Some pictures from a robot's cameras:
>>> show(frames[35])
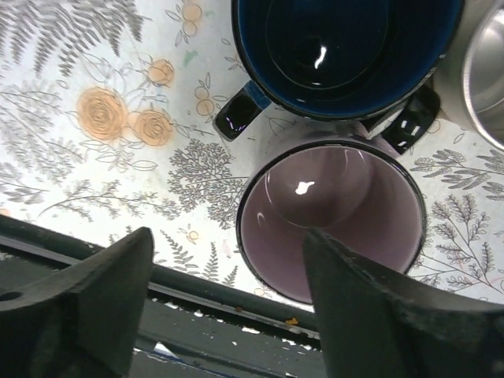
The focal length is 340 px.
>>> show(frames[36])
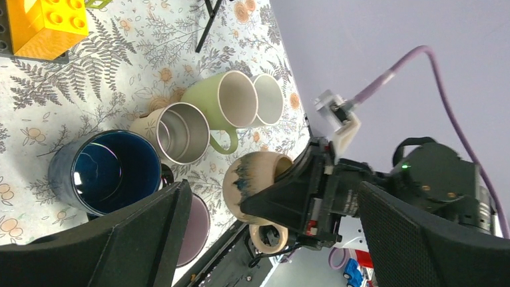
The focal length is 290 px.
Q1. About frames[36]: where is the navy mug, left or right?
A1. left

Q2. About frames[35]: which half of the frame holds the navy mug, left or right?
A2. right

